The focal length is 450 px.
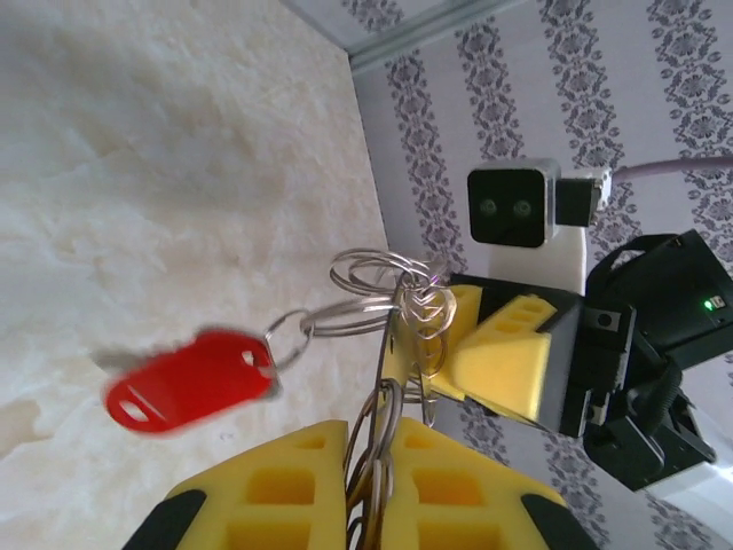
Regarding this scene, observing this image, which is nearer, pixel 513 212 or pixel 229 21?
pixel 513 212

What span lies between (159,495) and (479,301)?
0.251m

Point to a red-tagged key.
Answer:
(189, 382)

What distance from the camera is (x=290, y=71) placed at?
1.897 feet

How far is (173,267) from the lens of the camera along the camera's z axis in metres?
0.352

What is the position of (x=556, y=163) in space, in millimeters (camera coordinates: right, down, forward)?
(97, -57, 220)

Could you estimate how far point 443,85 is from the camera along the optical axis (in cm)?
78.2

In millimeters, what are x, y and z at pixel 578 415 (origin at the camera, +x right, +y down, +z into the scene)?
(101, 63, 205)

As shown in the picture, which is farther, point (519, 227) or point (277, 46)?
point (277, 46)

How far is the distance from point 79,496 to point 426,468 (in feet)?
0.893

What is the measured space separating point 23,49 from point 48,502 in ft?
0.891

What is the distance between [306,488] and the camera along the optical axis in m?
0.071

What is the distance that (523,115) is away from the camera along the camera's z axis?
729 mm

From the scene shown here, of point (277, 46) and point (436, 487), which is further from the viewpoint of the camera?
point (277, 46)

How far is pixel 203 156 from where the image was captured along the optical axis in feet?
1.333

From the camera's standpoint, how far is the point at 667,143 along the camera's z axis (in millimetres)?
646

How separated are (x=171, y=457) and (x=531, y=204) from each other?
288 mm

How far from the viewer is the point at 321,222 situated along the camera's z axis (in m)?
0.576
